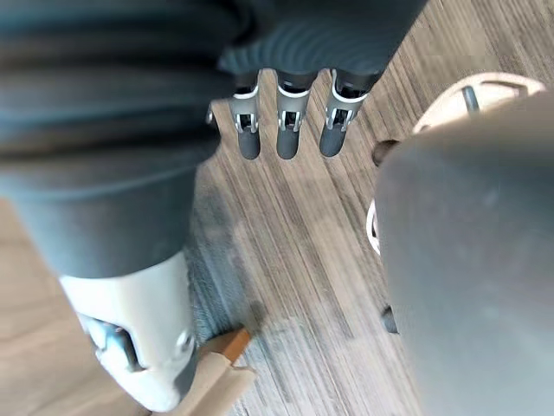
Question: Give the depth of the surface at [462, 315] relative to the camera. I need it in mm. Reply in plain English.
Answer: The distance from the camera to the surface at [462, 315] is 102 mm.

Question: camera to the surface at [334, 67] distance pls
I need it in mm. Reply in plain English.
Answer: From the lens, the surface at [334, 67] is about 78 mm away.

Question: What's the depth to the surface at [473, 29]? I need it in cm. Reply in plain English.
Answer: Along the camera's viewing axis, the surface at [473, 29] is 48.4 cm out.

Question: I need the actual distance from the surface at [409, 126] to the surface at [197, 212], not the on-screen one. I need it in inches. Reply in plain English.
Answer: The actual distance between the surface at [409, 126] and the surface at [197, 212] is close to 20.8 in.

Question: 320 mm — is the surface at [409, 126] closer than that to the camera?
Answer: nope

